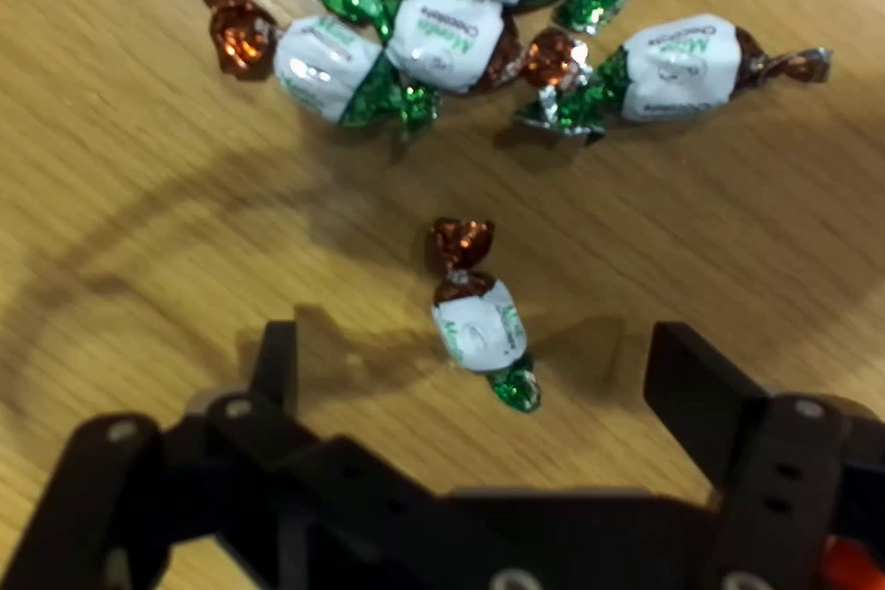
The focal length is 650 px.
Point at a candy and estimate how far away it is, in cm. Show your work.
Location: (475, 309)
Endpoints: (438, 328), (515, 306)
Size in the image = sqrt((515 - 438)**2 + (328 - 306)**2) = 80 px
True size ~ 2.0 cm
Distance from the camera = focal length * true size / size in the image = 650 * 2.0 / 80 = 16.2 cm
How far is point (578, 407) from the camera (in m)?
0.179
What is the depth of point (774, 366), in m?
0.168
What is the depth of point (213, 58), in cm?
15.6
